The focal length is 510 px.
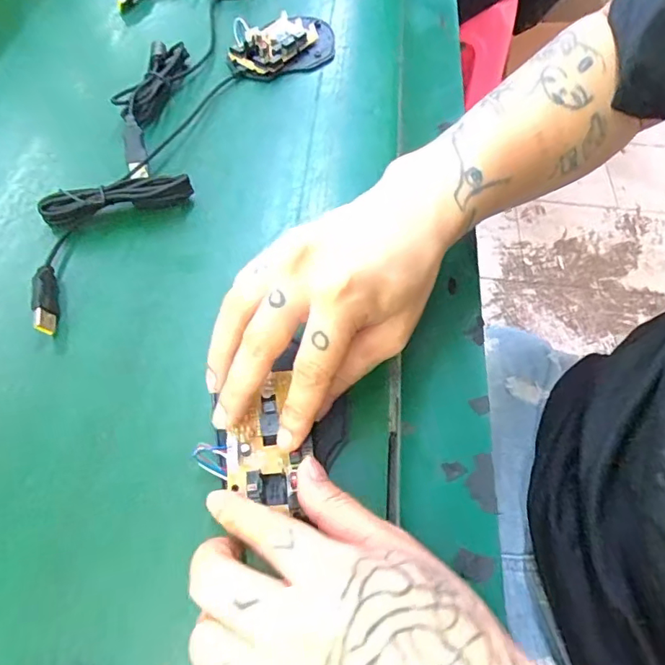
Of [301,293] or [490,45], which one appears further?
[490,45]

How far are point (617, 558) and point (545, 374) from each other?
177 mm

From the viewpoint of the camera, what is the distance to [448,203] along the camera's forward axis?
26.8cm

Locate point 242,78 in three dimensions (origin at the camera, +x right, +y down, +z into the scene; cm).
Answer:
(-7.8, -21.9, 44.3)

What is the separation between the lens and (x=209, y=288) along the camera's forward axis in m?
0.331

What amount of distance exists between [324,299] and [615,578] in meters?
0.245

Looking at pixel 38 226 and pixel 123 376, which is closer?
pixel 123 376

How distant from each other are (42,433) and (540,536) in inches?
12.79

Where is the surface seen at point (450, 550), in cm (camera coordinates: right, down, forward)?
(5.7, 10.5, 24.6)

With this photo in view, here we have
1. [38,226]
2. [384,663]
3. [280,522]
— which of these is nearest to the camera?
[384,663]

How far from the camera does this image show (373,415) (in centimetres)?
29.6

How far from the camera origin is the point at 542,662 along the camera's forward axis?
35.3 cm

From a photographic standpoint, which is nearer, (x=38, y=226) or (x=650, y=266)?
(x=38, y=226)

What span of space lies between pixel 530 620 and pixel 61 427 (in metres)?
0.342

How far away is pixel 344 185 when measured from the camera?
38.1 centimetres

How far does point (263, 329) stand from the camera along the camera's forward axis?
0.793 feet

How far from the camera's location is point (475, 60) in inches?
47.98

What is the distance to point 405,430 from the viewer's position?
27.9 cm

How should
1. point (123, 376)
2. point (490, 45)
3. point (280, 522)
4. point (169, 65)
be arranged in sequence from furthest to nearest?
point (490, 45), point (169, 65), point (123, 376), point (280, 522)

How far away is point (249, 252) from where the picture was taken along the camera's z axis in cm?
34.8

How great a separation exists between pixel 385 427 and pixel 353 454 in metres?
0.024

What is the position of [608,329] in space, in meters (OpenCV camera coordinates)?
(0.672, -0.008, 1.250)

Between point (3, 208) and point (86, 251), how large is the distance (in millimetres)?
75
